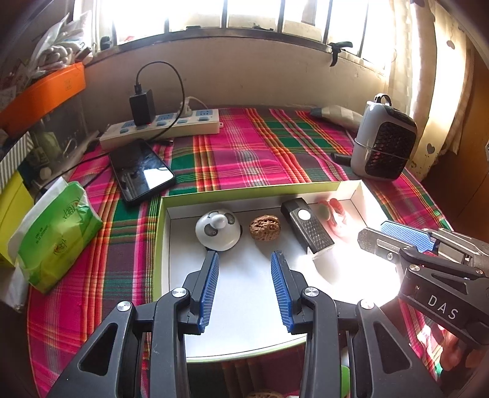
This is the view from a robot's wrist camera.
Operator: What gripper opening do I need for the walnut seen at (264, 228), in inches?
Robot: About 1.1 inches, judging by the image.
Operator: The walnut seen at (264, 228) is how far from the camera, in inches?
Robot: About 6.7 inches.
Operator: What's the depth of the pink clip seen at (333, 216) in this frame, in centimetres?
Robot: Roughly 19.4 centimetres.
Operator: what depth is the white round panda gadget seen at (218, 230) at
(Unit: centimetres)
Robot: Maybe 17.1 centimetres.
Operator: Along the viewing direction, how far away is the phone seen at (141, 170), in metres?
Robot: Its depth is about 0.238 metres.
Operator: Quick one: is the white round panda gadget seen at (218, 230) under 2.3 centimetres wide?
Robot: no
